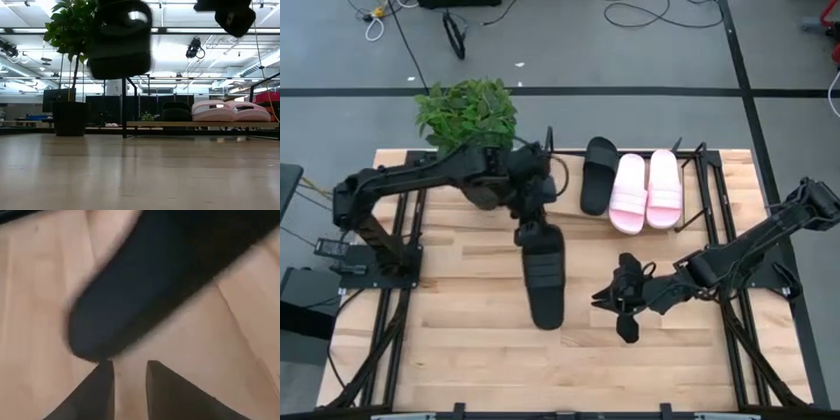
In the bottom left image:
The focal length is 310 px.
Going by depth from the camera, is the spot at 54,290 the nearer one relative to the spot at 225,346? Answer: no
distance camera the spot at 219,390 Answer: 0.295 m
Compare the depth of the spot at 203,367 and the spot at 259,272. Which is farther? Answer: the spot at 259,272
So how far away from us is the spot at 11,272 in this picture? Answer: 0.464 m
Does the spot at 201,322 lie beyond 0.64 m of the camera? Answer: no
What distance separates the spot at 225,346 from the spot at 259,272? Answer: 0.109 m
